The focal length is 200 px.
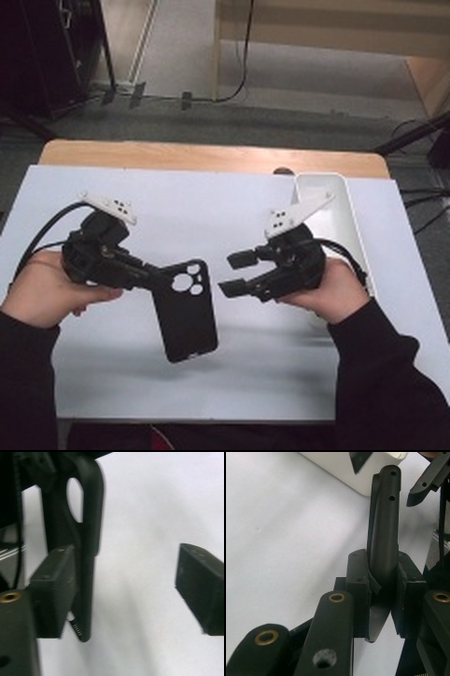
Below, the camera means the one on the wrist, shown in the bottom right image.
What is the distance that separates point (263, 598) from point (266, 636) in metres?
0.19

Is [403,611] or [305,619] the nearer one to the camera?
[403,611]

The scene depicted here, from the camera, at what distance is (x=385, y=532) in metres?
0.09

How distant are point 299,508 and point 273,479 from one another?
5.7 cm

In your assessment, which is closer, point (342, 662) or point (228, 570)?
point (342, 662)

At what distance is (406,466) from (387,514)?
1.338ft

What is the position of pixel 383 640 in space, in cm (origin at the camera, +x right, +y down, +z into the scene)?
(6.1, 10.4, 26.9)

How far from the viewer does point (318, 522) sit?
0.30 metres

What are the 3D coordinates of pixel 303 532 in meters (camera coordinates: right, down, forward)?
(-0.048, -0.044, 0.289)

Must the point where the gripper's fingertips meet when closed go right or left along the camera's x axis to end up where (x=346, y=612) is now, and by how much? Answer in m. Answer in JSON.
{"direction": "left", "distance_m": 0.017}

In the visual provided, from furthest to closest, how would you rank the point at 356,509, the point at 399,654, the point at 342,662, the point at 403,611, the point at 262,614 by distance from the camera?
the point at 356,509, the point at 399,654, the point at 262,614, the point at 403,611, the point at 342,662

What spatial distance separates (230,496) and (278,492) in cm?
6.2

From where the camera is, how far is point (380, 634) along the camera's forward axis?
27.1cm

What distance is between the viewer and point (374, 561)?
9.2 centimetres

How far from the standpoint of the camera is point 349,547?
307mm

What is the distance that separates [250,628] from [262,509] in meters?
0.15

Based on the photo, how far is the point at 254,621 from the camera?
0.23 m

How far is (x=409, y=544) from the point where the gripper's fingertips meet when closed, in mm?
267

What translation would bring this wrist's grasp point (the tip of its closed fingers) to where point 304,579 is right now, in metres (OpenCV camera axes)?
(-0.063, 0.018, 0.154)

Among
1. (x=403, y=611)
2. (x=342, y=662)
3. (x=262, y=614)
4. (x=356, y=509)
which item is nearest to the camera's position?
(x=342, y=662)

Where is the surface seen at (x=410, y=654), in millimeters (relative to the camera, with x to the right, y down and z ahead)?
(105, 130, 283)

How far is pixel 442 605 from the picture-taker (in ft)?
0.21

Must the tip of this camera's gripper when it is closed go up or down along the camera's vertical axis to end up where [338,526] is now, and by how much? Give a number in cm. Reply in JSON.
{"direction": "up", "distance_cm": 6.0}

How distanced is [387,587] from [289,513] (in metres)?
0.24

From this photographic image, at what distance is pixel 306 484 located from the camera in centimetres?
32.4

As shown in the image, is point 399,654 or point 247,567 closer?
point 247,567

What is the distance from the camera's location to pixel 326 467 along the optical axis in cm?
33.6
